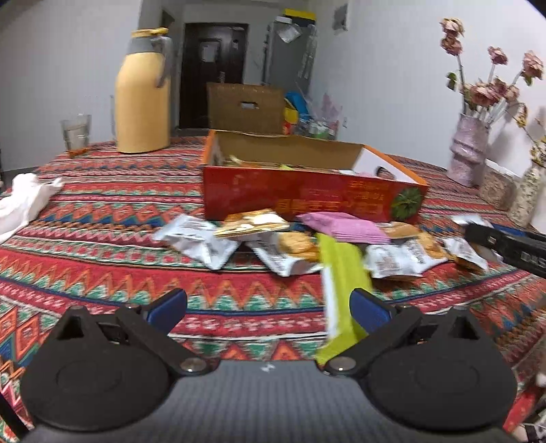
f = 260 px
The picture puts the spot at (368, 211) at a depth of 33.5 cm.
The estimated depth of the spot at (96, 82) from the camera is 194.1 cm.
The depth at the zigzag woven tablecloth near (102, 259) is 22.1 cm.
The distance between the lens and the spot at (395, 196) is 32.5 cm.
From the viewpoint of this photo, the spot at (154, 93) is 48.1 cm away.
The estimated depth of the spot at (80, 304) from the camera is 16.8 cm.
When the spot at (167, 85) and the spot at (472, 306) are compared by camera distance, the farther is the spot at (167, 85).
